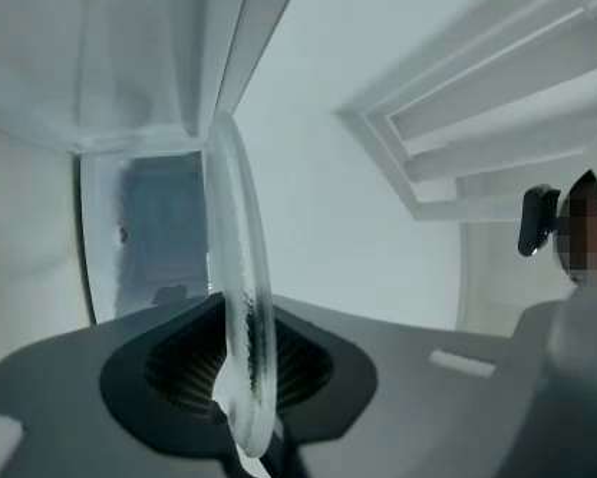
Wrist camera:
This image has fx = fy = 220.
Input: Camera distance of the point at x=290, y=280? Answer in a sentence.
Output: Looking through the camera, the point at x=290, y=280 is about 0.802 meters away.
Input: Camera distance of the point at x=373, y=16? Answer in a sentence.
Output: Looking through the camera, the point at x=373, y=16 is about 0.319 meters away.
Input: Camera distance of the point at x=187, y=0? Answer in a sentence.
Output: Looking through the camera, the point at x=187, y=0 is about 0.054 meters away.
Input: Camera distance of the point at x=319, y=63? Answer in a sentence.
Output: Looking through the camera, the point at x=319, y=63 is about 0.475 meters away.
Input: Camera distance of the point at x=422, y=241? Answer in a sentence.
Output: Looking through the camera, the point at x=422, y=241 is about 1.139 meters away.
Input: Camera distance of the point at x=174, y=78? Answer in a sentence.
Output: Looking through the camera, the point at x=174, y=78 is about 0.118 meters away.
